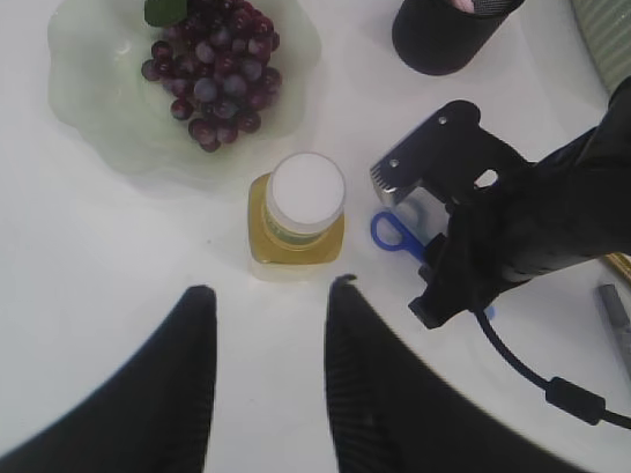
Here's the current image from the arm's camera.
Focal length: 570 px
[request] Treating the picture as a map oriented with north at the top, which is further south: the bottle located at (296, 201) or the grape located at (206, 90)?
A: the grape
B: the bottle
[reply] B
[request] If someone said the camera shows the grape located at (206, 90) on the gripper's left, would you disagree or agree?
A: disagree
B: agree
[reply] B
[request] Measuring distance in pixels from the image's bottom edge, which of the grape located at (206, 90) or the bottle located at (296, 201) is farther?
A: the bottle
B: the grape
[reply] B
